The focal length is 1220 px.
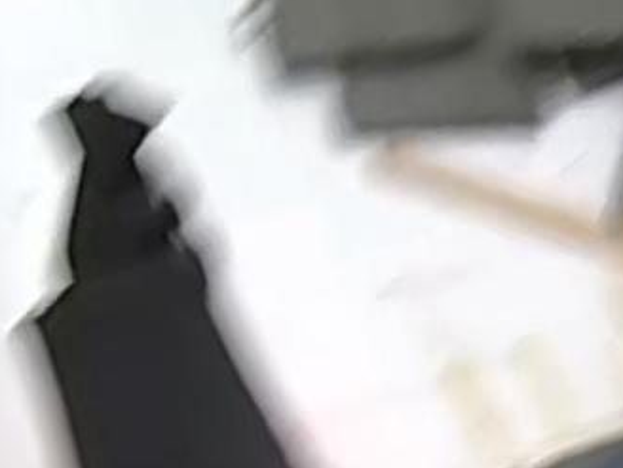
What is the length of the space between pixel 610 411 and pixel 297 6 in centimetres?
27.0

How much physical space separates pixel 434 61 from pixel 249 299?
17.3 centimetres

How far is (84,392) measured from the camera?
1.587ft

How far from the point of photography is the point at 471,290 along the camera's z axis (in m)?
0.560

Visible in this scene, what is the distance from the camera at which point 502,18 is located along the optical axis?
63.9cm

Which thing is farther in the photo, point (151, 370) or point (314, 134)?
point (314, 134)

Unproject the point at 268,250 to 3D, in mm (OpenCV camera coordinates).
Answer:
(-19, 7, 565)

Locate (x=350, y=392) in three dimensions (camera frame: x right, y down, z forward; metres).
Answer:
(0.017, 0.067, 0.522)

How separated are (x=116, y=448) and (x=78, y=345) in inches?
1.78

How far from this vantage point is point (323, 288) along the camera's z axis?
1.825 ft

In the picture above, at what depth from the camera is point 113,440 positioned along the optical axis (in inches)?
18.66

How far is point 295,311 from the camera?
547 millimetres

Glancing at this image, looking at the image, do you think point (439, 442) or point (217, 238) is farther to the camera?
point (217, 238)

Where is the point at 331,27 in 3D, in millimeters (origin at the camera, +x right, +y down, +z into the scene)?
(11, -108, 640)

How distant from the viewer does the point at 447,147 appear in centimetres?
60.7

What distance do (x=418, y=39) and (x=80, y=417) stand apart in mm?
274

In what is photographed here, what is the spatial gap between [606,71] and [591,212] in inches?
3.55

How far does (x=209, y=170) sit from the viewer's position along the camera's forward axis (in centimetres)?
59.7

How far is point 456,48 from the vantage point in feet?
2.086

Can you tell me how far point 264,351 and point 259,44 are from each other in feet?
0.624

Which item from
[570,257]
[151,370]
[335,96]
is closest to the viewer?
[151,370]

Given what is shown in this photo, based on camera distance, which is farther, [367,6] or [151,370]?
[367,6]

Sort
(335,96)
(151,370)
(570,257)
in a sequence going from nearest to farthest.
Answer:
(151,370)
(570,257)
(335,96)
